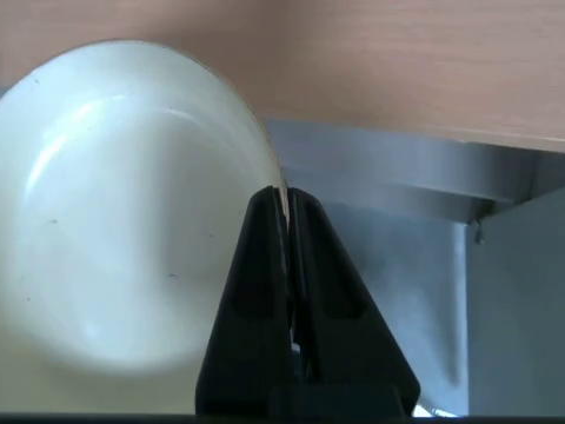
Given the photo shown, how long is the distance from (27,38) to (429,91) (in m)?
0.26

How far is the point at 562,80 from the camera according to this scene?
18.5 centimetres

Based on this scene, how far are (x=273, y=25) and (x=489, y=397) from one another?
645 mm

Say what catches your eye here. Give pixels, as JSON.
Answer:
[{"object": "shallow bowl", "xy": [102, 224]}]

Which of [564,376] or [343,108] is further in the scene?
[564,376]

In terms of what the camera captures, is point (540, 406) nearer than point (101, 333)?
No

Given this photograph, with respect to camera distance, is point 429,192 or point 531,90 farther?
point 429,192

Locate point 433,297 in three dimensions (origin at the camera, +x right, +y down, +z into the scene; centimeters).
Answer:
(34.0, 19.3, 90.4)

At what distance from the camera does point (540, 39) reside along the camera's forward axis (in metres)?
0.19

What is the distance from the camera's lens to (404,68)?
0.20 metres

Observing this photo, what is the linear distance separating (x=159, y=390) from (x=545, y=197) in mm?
438

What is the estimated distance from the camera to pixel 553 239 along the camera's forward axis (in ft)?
1.32

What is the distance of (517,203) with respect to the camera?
20.32 inches

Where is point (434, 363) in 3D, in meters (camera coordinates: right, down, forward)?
(0.338, 0.338, 0.892)

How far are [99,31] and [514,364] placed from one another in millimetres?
579

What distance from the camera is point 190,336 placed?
15.9 centimetres

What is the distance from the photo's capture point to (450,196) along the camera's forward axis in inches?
31.49

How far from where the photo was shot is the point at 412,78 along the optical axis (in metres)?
0.20
